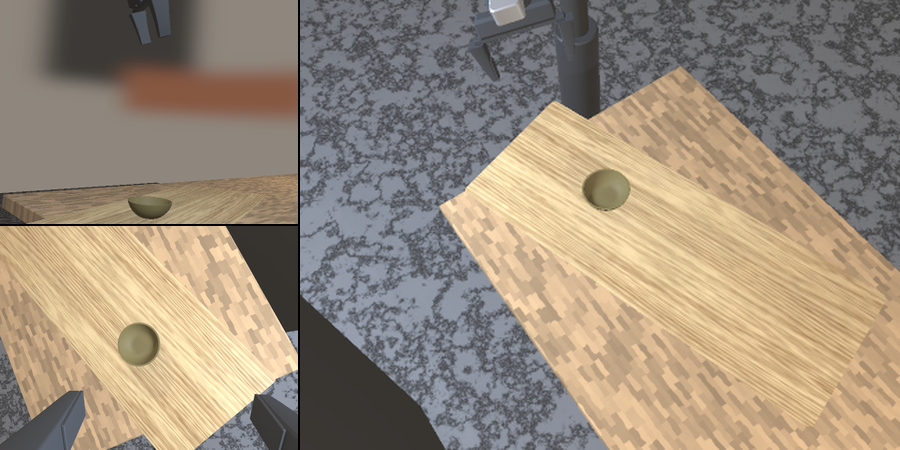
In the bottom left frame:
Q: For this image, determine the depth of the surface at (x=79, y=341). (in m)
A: It's 0.465 m away.
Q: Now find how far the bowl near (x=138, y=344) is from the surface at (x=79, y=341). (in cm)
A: About 13.1 cm apart.
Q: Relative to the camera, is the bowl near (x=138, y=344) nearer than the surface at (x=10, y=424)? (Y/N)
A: Y
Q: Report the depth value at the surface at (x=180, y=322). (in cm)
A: 42.2 cm.
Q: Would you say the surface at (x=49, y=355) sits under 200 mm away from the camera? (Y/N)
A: N
